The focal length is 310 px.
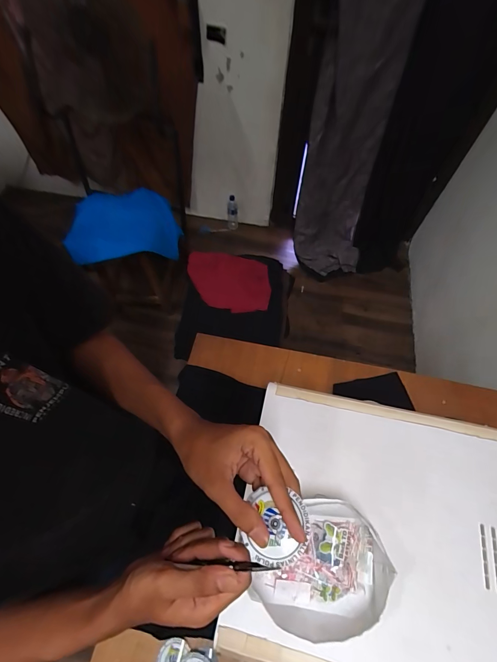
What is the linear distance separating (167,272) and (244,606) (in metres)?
1.516

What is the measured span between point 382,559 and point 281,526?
25.7cm

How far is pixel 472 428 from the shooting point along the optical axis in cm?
54.8

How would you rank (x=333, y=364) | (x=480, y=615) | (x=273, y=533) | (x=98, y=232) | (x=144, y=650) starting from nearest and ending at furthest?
1. (x=273, y=533)
2. (x=480, y=615)
3. (x=144, y=650)
4. (x=333, y=364)
5. (x=98, y=232)

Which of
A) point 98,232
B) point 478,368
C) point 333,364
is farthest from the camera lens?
point 478,368

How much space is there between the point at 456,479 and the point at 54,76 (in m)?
1.836

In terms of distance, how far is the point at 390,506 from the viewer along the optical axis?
1.614 feet

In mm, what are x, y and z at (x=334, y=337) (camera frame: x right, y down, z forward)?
(482, 46, 1796)

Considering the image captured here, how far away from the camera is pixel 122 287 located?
1.717m

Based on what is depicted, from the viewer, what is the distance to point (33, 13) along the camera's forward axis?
1114 mm

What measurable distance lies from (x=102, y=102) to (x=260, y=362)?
51.05 inches

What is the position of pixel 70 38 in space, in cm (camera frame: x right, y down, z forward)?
(-58.8, -95.6, 107.4)

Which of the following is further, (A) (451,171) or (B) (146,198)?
(A) (451,171)

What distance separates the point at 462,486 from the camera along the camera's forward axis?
502 mm

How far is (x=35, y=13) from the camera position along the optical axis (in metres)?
1.108

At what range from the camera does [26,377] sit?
250 mm

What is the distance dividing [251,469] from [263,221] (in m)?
1.990

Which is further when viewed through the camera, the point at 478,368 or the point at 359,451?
the point at 478,368

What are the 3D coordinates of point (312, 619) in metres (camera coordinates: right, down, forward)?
(0.087, 0.395, 0.407)

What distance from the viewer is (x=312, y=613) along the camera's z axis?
412 millimetres

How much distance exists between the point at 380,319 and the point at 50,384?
71.95 inches

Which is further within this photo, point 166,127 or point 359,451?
point 166,127

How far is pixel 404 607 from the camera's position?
421 millimetres
